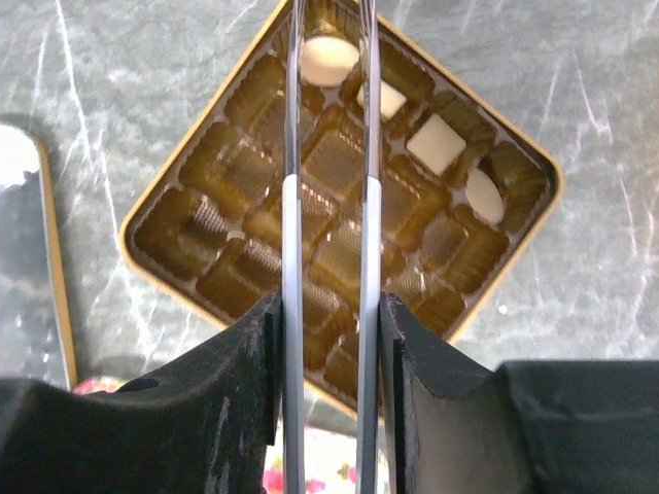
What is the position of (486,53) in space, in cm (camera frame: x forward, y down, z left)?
(28.4, -12.6, -10.2)

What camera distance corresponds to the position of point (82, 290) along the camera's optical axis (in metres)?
0.295

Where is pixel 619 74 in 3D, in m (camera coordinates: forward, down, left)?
(0.288, -0.116, -0.195)

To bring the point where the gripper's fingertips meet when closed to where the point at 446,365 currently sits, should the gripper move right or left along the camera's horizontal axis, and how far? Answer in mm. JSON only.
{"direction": "right", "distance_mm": 20}

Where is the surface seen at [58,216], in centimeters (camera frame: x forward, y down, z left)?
(28.9, -1.9, 17.1)

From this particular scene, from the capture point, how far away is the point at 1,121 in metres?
0.281

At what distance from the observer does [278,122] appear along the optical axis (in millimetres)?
277

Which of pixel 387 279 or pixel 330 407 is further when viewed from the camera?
pixel 330 407

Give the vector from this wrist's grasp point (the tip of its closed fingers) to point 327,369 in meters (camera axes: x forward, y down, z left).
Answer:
(0.103, 0.051, 0.003)

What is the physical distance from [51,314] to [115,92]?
14.7cm

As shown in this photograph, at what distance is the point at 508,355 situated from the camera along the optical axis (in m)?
0.310

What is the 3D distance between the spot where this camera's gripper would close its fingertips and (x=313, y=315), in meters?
0.141

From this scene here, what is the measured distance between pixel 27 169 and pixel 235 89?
0.153 metres

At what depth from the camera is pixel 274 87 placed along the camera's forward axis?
26.6 centimetres

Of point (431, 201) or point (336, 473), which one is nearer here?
point (431, 201)

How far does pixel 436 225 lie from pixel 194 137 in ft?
0.504

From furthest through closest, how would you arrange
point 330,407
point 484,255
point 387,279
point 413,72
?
point 330,407 > point 387,279 > point 484,255 > point 413,72

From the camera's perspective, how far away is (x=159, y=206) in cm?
24.7

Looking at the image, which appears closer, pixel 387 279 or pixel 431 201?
pixel 431 201

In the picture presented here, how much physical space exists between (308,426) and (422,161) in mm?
190

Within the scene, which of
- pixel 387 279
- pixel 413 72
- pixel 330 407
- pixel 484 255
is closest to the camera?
pixel 413 72

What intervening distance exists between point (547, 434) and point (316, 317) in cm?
25.6

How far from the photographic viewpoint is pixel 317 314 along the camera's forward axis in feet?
0.944

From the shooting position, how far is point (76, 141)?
284 mm

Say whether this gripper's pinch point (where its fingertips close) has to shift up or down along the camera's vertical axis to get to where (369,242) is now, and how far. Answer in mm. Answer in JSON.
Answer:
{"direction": "up", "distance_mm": 19}

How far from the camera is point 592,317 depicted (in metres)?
0.308

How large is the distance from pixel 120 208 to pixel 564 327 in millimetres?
311
